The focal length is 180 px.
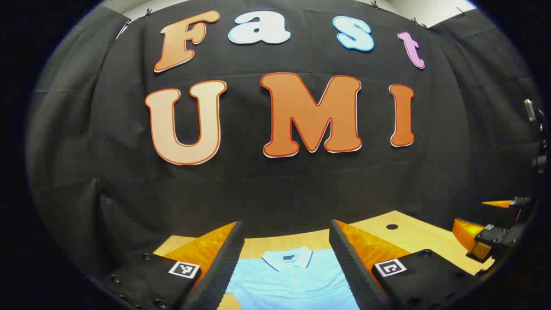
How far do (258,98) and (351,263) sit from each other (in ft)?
1.885

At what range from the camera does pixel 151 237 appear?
0.572 metres

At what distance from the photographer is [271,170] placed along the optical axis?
2.019 feet

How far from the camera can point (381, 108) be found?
0.580m

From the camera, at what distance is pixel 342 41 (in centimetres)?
55.1

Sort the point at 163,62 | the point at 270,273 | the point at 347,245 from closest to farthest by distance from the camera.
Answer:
1. the point at 347,245
2. the point at 270,273
3. the point at 163,62

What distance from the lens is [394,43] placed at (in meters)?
0.550

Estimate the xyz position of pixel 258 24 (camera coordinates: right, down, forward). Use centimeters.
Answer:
(-8.1, -60.7, 52.7)

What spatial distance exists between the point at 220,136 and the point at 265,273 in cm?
52.4

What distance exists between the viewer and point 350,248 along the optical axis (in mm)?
96

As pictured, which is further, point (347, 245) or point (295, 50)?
point (295, 50)

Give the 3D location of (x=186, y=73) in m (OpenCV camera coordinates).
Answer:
(-0.353, -0.354, 0.550)

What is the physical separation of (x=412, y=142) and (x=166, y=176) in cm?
105.4

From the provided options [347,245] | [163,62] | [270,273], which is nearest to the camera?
[347,245]

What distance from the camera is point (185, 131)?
575 millimetres

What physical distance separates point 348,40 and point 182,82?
716mm

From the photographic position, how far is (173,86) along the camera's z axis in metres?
0.554

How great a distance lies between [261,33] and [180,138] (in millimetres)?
561

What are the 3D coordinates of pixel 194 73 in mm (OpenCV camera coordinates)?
(-314, -348, 551)

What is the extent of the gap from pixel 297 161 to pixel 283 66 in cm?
39.5

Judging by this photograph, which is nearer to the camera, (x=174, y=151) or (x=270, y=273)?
(x=270, y=273)

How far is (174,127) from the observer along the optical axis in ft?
1.876
